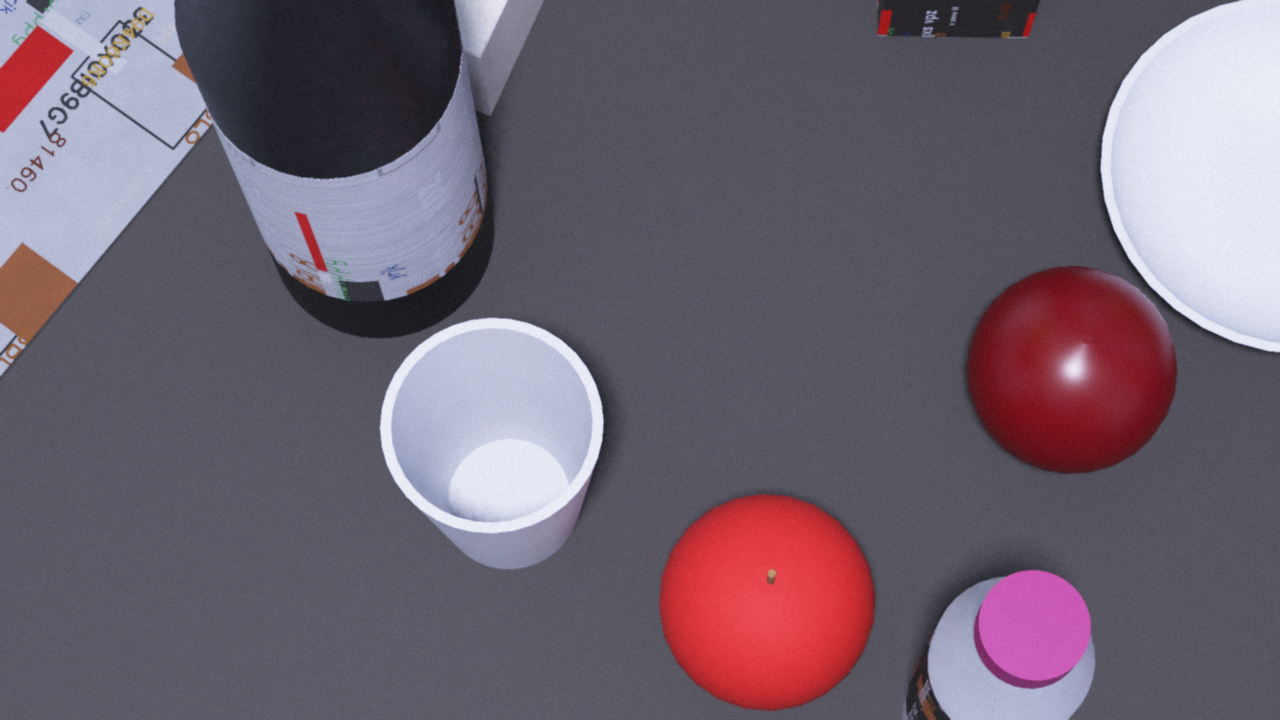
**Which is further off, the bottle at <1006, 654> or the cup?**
The cup.

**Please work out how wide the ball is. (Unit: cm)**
Around 6.5 centimeters, I'd say.

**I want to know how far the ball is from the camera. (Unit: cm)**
81.6 centimeters, roughly.

